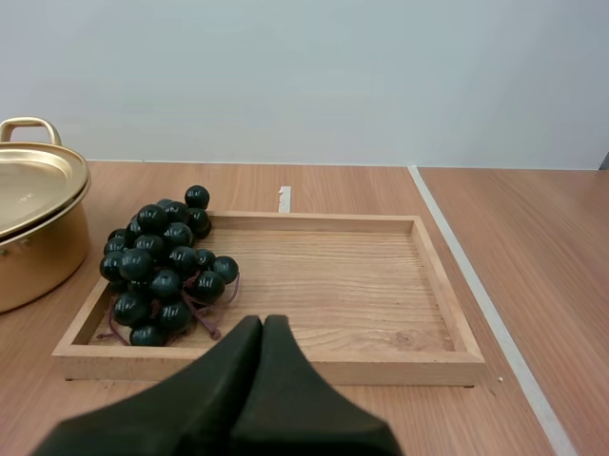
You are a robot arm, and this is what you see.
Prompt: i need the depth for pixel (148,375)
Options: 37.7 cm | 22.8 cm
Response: 22.8 cm

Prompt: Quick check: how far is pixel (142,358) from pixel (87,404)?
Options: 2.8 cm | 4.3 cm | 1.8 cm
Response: 4.3 cm

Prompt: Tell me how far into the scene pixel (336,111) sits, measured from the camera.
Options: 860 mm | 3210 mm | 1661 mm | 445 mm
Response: 445 mm

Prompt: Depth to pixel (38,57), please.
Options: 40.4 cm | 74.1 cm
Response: 40.4 cm

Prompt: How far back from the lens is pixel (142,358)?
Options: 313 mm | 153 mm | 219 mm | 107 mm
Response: 219 mm

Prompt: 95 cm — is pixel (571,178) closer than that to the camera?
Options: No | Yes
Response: Yes

